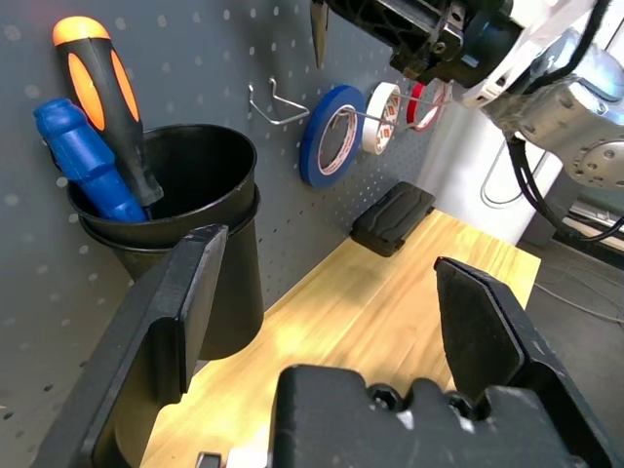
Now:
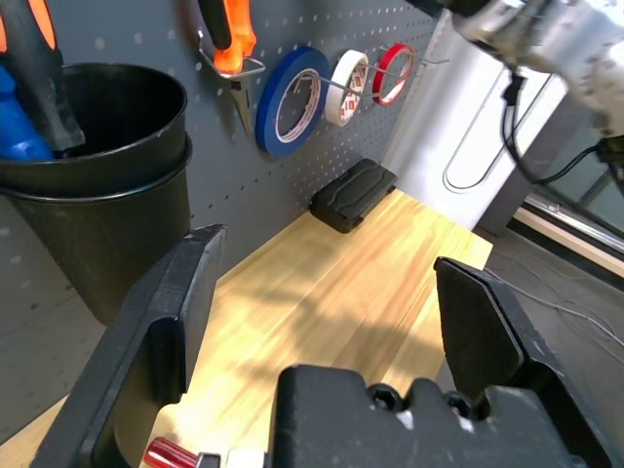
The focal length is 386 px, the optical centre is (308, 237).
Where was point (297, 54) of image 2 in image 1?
[335, 92]
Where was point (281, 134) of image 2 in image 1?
[322, 167]
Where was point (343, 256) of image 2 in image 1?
[388, 280]
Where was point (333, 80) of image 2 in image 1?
[369, 113]
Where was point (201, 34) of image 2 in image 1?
[251, 88]
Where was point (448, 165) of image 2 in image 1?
[486, 181]
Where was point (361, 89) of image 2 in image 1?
[394, 117]
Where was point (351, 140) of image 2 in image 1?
[387, 166]
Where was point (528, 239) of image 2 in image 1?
[578, 250]
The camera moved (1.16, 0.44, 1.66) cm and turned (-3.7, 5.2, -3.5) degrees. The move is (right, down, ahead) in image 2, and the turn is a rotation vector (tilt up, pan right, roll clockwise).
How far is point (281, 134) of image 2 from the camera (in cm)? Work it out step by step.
In image 1: (322, 167)
Lens distortion: small
With the camera's turn undone = (322, 167) rotated by (3.7, -5.2, 3.5) degrees = (292, 141)
Parallax in x = 292 - 281 = 11 px
Pixels from centre = 292 - 308 = -16 px
Depth = (focal length * move right - pixels from centre * move ahead) / parallax = (386 * 1.16 - (-16) * 1.66) / 11 = (447.76 - (-26.56)) / 11 = 474.32 / 11 = 43.1 cm
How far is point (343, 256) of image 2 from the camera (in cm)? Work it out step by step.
In image 1: (388, 280)
Lens distortion: small
With the camera's turn undone = (388, 280) rotated by (3.7, -5.2, 3.5) degrees = (350, 258)
Parallax in x = 350 - 343 = 7 px, too small to triangulate
Depth ~ 60.2 cm
